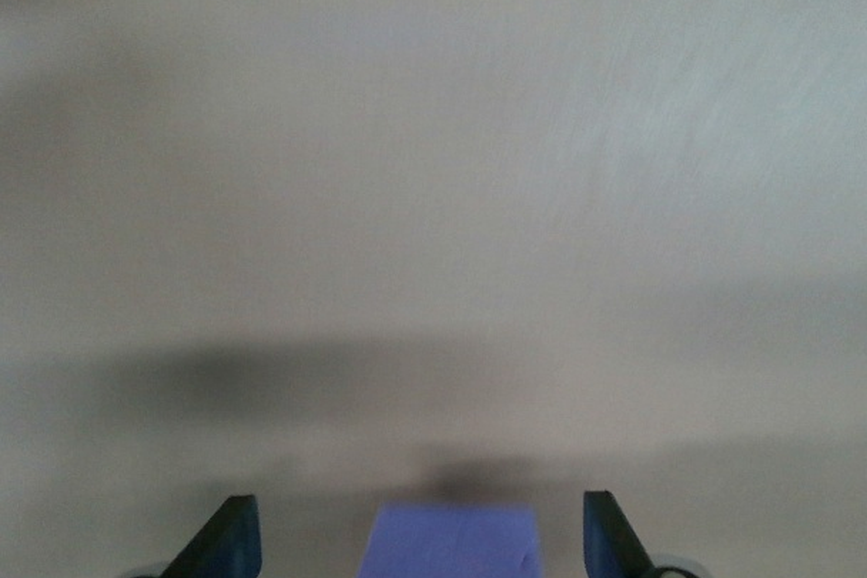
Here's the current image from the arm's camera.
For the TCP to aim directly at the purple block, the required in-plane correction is 8 millimetres to the right and 15 millimetres down.
